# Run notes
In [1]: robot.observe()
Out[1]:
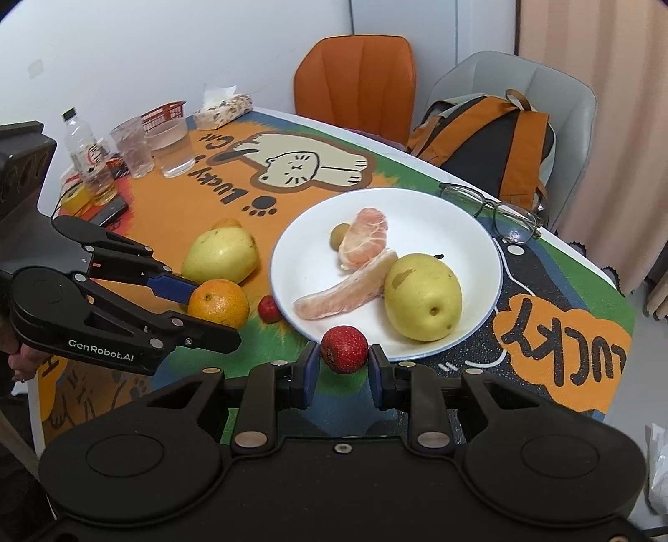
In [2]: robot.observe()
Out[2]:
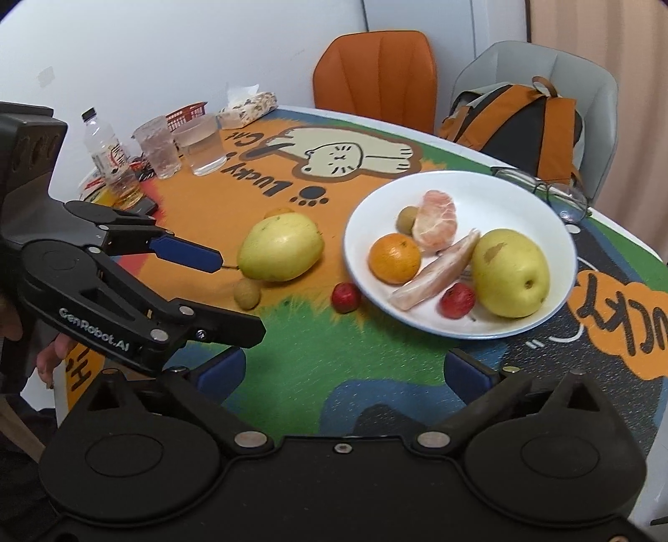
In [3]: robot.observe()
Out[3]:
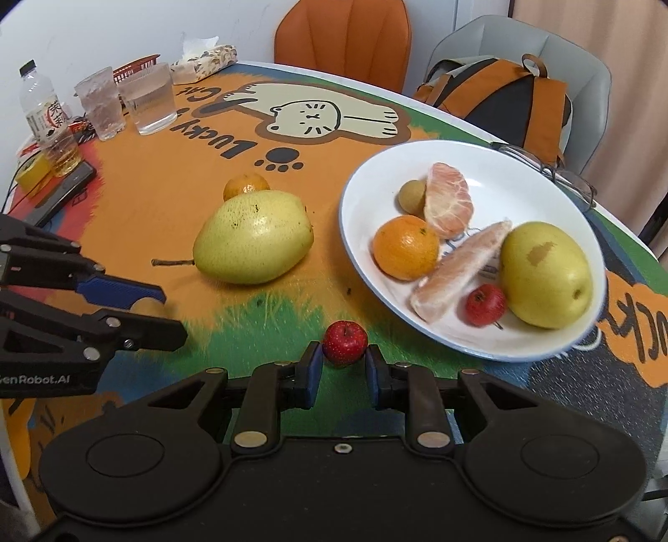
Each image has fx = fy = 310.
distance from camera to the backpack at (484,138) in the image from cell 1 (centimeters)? Roughly 56 cm.
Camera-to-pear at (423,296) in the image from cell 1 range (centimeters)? The camera is 20 cm from the pear at (423,296) in the image from cell 1.
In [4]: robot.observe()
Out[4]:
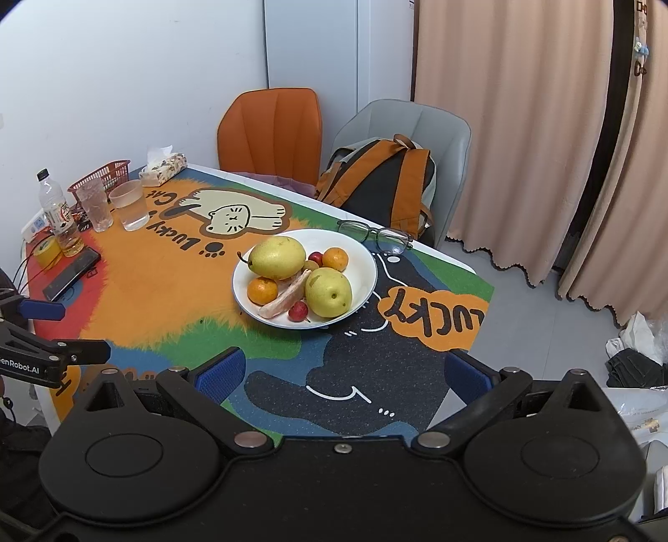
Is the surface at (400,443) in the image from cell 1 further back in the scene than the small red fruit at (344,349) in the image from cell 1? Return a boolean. false
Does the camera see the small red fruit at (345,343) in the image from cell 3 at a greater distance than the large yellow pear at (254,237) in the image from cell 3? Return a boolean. false
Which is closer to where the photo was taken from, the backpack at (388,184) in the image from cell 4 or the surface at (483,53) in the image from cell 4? It's the backpack at (388,184) in the image from cell 4.
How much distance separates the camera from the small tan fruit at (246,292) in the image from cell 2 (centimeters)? Close to 27 cm.
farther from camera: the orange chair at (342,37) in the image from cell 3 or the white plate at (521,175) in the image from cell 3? The orange chair is deeper.
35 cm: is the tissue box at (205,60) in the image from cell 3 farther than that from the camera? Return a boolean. true
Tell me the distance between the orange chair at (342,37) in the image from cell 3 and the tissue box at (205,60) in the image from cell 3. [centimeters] Around 58 cm.
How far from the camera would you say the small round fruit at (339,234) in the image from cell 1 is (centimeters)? I'd say 31 cm.
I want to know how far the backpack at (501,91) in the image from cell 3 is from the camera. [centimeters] Around 49 cm.
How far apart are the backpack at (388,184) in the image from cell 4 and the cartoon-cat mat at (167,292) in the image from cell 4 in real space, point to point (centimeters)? Roughly 59 cm in a straight line.
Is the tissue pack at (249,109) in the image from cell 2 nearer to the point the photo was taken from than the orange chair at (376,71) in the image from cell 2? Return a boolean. true
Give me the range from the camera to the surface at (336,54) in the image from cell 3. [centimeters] Maybe 89 cm.
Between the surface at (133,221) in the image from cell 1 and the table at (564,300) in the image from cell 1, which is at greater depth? The surface at (133,221) in the image from cell 1, I'd say.
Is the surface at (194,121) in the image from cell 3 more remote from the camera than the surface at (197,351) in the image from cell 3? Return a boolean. true
